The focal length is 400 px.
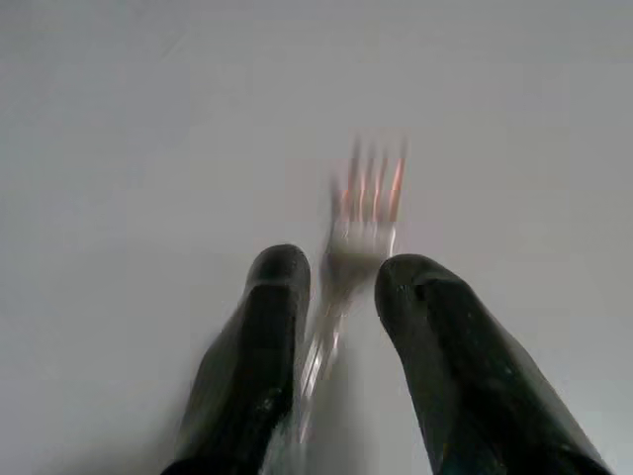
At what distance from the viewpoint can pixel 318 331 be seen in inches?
5.53

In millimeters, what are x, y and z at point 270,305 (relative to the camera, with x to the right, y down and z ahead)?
(-9, 13, 72)

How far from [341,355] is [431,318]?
0.178ft

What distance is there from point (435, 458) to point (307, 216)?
0.092 metres

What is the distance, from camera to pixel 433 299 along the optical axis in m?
0.072

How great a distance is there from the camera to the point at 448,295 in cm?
7.2

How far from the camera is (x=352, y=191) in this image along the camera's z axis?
0.155 m

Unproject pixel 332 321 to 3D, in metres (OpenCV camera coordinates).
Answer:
(0.005, 0.032, 0.145)

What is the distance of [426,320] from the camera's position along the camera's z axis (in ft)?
0.238

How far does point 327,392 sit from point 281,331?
5.1cm

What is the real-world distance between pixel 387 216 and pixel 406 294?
0.236 feet

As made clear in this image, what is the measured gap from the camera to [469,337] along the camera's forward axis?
0.214ft

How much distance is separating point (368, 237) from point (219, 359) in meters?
0.099

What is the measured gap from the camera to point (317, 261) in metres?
0.139

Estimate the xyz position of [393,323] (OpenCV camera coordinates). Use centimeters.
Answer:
(1.7, 2.1, 9.2)

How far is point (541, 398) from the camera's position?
6.0 cm

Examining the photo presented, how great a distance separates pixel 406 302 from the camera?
3.22 inches
